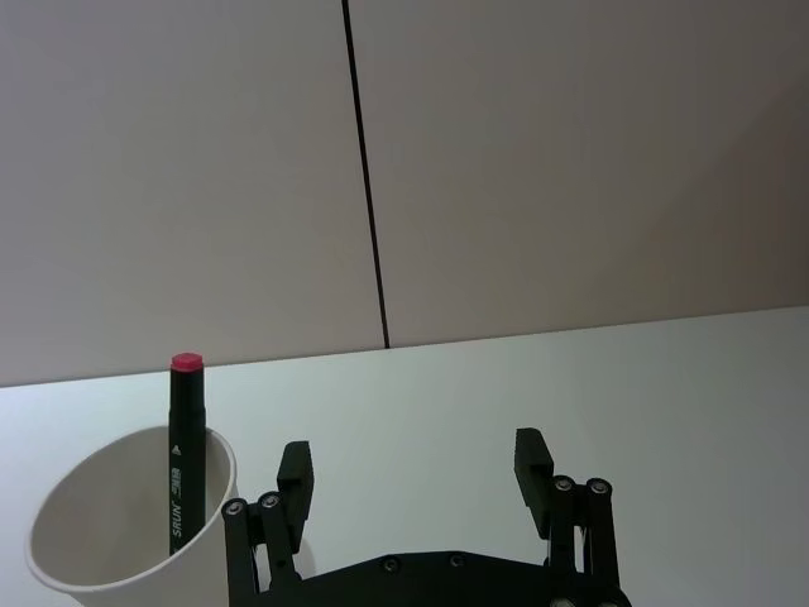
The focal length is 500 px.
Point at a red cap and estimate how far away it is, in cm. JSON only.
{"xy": [187, 362], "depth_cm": 22.2}
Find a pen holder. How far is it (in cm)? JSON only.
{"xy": [76, 519], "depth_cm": 23.8}
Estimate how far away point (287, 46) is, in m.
0.337
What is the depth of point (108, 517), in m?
0.252
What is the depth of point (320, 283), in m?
0.437
